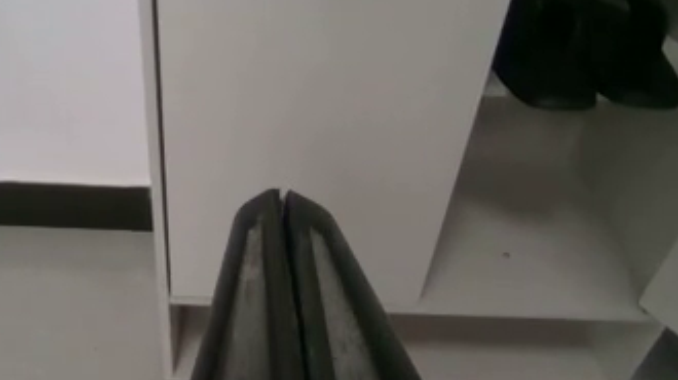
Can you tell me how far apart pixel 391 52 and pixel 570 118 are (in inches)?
21.40

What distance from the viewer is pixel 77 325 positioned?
2.854ft

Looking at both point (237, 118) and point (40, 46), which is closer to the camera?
point (237, 118)

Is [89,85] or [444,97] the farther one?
[89,85]

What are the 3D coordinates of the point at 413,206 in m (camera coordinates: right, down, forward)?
(0.069, 0.017, 0.679)

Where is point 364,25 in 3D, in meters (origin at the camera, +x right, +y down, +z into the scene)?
(0.017, -0.130, 0.557)

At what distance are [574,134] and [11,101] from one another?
80.4 centimetres

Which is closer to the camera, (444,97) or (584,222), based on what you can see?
(444,97)

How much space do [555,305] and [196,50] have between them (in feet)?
1.694

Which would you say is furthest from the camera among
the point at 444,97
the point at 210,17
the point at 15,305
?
the point at 15,305

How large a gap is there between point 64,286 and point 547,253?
652 mm

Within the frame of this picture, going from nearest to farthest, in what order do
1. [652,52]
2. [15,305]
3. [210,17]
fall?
[210,17]
[652,52]
[15,305]

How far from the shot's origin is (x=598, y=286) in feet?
2.802

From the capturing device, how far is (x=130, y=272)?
0.960 meters

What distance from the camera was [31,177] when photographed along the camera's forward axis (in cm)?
96.0

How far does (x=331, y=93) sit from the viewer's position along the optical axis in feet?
1.932

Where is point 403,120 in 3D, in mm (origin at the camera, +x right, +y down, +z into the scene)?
(53, -60, 617)

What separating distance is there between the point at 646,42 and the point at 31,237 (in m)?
0.845

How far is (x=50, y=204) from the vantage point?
3.222 ft

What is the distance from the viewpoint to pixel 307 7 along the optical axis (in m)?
0.540

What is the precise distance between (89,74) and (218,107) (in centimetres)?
38.4

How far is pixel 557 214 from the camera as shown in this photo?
948mm

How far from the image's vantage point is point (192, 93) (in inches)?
22.43
